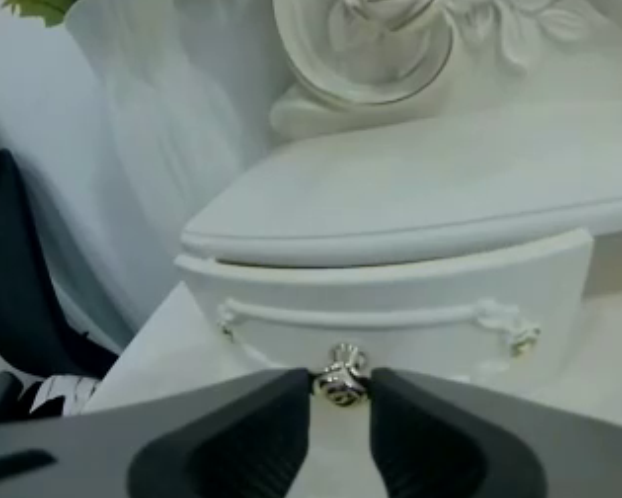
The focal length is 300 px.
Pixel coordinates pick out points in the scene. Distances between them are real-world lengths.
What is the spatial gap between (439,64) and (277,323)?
0.18 metres

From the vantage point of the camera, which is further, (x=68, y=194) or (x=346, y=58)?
(x=68, y=194)

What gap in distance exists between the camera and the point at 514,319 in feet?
0.36

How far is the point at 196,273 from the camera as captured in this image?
5.66 inches

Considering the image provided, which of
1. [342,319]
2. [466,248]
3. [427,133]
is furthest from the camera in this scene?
[427,133]

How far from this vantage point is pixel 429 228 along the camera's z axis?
0.10 m

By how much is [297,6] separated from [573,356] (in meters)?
0.27

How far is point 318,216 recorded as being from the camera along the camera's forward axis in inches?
4.84

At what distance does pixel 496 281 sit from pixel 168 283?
51.9 cm

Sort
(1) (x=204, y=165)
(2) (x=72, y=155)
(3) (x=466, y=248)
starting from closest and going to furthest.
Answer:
1. (3) (x=466, y=248)
2. (1) (x=204, y=165)
3. (2) (x=72, y=155)

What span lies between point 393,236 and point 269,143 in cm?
18.8

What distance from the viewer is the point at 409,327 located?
0.12 m

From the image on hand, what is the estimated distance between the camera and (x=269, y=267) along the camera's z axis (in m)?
0.13

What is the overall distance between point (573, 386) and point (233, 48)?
331 millimetres

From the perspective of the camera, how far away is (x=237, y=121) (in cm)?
24.6

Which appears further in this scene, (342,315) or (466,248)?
(342,315)

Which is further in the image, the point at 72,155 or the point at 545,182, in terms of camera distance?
the point at 72,155

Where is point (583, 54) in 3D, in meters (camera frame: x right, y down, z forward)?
(0.173, -0.122, 0.122)

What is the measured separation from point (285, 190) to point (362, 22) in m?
0.12

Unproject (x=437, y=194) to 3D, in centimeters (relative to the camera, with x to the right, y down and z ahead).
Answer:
(4.9, -2.1, 10.8)

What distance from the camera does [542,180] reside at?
0.09 meters

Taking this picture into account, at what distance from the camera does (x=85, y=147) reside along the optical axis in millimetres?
365

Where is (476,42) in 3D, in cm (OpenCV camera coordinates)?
(10.3, -12.9, 14.5)
